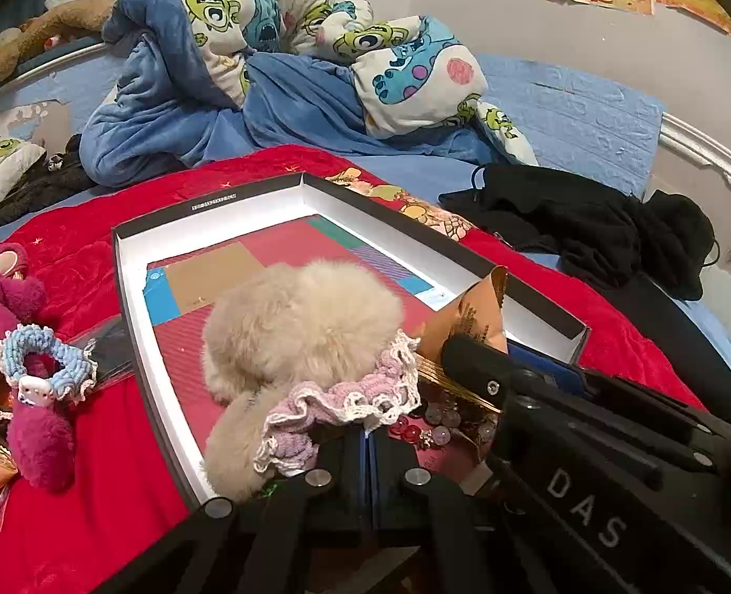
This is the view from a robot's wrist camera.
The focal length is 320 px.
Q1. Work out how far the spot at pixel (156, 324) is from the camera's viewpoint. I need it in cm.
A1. 17 cm

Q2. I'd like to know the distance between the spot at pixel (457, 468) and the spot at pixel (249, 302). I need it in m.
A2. 0.11 m

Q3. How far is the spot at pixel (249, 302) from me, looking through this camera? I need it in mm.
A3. 108 mm

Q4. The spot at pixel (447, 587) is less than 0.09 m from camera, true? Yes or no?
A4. yes

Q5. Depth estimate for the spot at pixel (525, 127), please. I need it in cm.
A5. 78 cm

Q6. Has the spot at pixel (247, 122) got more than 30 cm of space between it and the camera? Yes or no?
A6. yes

